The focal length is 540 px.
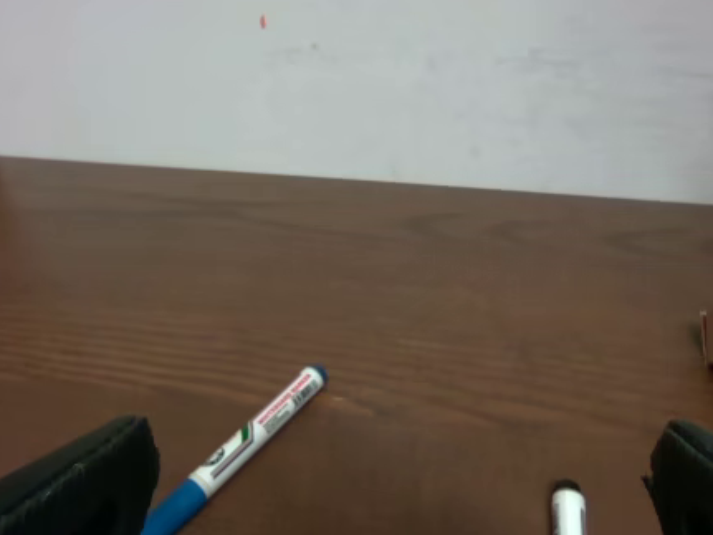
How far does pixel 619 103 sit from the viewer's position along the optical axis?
53.0 cm

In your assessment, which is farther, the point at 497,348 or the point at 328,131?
the point at 328,131

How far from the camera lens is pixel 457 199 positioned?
587 mm

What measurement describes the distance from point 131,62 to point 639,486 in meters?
0.623

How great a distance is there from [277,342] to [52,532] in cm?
31.4

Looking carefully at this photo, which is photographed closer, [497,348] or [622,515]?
[622,515]

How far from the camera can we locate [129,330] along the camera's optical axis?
0.400 meters

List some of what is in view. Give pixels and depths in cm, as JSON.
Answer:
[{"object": "blue marker", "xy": [250, 436], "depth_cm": 29.6}]

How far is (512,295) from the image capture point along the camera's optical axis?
430mm

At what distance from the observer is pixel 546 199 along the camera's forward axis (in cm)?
58.5

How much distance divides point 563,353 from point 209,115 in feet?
1.530

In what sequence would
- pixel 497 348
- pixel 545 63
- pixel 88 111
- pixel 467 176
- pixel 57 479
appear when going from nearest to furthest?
pixel 57 479
pixel 497 348
pixel 545 63
pixel 467 176
pixel 88 111

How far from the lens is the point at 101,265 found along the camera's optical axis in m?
0.478

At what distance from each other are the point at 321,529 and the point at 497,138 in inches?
17.41

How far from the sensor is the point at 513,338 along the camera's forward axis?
0.383 metres

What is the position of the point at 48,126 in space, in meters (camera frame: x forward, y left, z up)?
(0.671, 0.368, 0.170)

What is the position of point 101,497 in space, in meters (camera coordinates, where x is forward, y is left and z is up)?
(0.085, 0.038, -0.035)

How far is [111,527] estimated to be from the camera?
8.8cm
